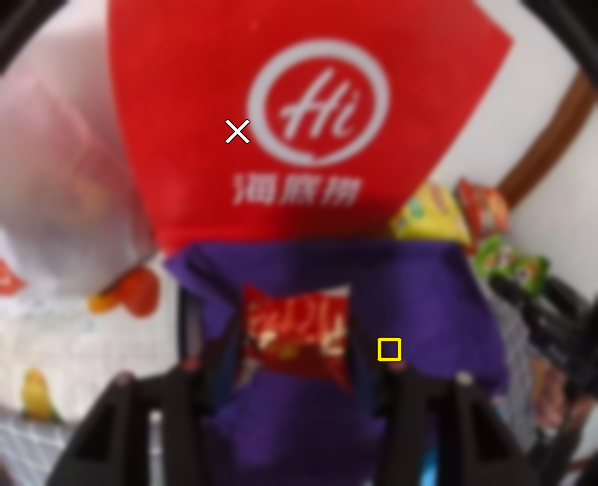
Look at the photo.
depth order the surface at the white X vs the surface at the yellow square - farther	surface at the yellow square
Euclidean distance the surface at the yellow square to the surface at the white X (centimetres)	21.8
